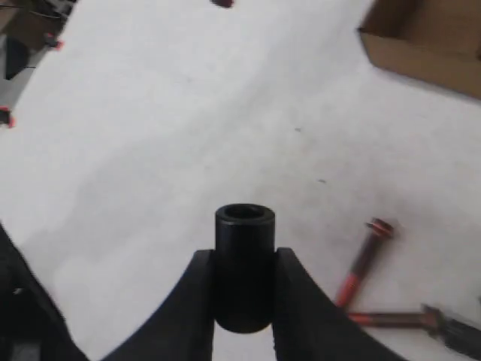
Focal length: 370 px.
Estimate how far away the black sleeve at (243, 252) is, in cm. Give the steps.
Actual size: about 3.9 cm
Opposite edges: (243, 204), (243, 333)
Size in pixels = 333 - 204 = 129 px
Depth = focal length * actual size / size in pixels = 370 * 3.9 / 129 = 11.2 cm
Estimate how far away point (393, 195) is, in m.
0.287
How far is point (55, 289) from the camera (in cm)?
43.3
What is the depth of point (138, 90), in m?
0.483
